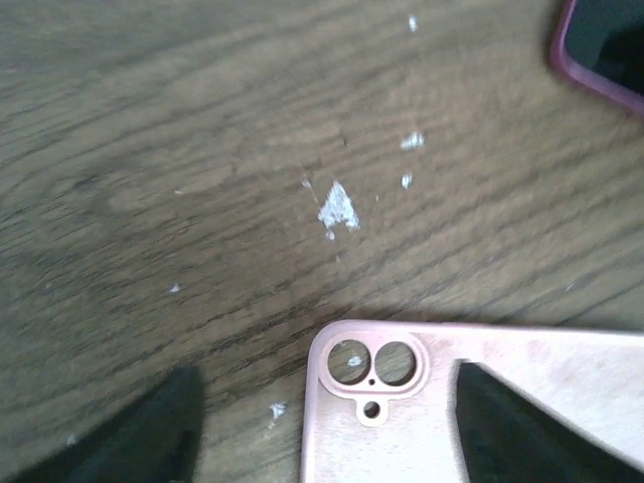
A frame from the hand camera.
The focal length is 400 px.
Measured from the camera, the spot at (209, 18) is 15.7 cm away.
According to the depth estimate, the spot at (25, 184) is 13.9 cm from the camera.
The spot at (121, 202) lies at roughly 14.3 cm from the camera.
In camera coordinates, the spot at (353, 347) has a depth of 14.8 cm.
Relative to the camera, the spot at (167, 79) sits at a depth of 15.1 cm.
